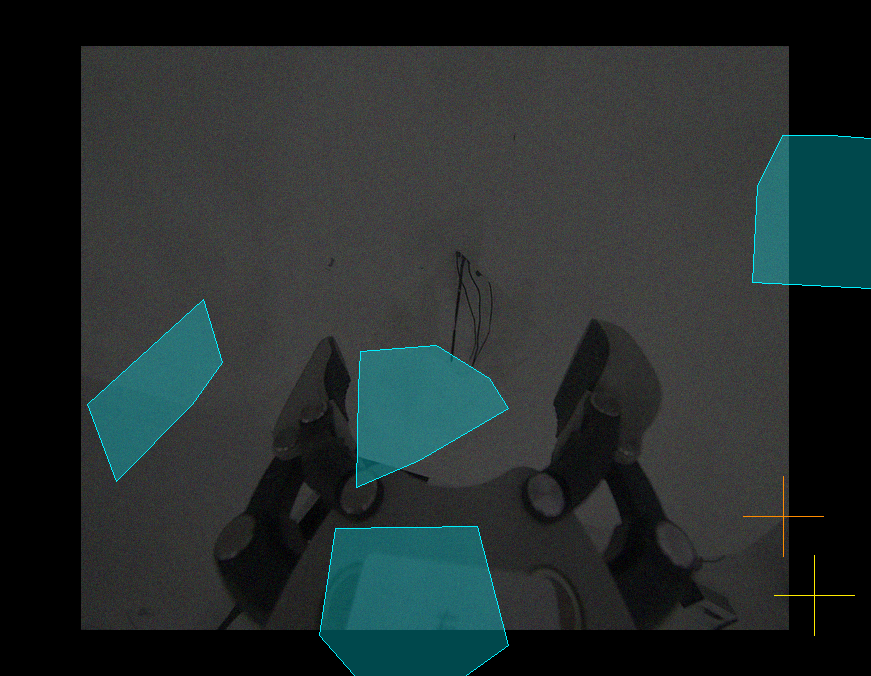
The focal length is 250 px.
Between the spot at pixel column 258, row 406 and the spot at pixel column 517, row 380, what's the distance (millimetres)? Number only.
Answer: 278
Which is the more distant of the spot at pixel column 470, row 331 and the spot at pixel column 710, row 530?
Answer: spot at pixel column 710, row 530
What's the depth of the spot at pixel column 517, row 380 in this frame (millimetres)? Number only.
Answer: 233
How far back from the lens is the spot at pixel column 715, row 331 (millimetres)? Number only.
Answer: 201
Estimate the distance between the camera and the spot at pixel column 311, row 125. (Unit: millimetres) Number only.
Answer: 173
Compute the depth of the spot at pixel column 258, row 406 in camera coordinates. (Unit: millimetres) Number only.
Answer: 269
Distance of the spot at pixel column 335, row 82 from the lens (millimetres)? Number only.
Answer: 163
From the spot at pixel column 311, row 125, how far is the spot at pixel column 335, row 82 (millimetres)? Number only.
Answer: 31
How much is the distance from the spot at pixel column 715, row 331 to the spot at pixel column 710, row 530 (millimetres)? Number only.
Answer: 258
